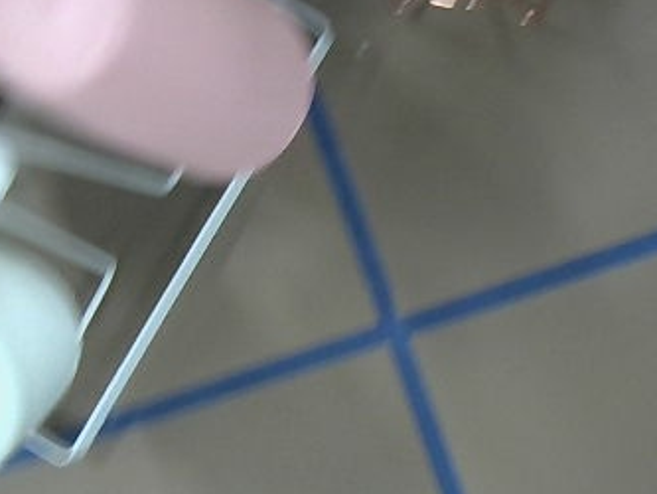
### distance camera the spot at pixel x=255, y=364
~16.4 in

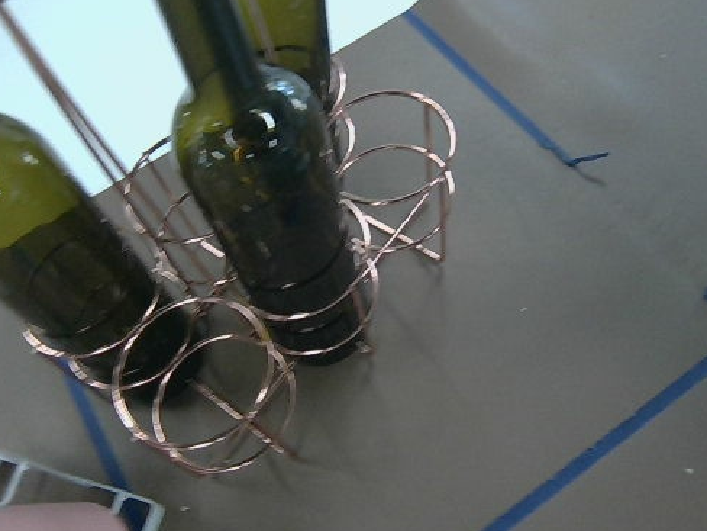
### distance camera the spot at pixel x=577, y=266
~18.4 in

